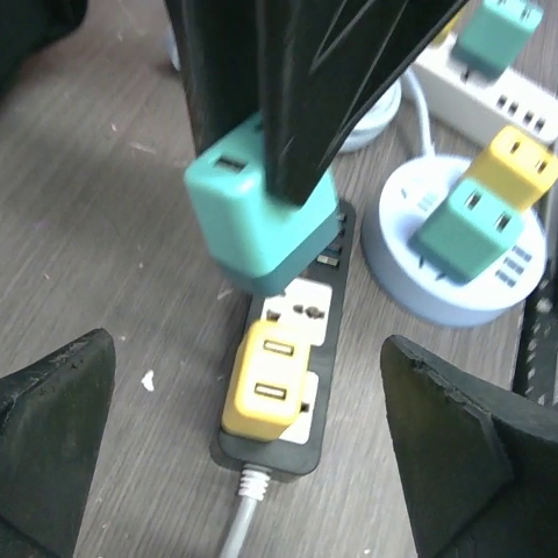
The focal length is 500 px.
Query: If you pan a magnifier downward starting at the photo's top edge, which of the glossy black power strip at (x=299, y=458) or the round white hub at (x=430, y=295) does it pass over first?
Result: The round white hub.
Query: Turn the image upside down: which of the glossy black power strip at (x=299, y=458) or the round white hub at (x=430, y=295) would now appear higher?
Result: The glossy black power strip.
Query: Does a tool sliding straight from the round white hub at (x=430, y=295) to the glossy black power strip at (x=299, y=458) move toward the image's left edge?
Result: Yes.
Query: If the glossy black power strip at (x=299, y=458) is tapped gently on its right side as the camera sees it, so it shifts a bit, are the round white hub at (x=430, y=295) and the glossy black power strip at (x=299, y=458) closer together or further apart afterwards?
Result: Further apart.
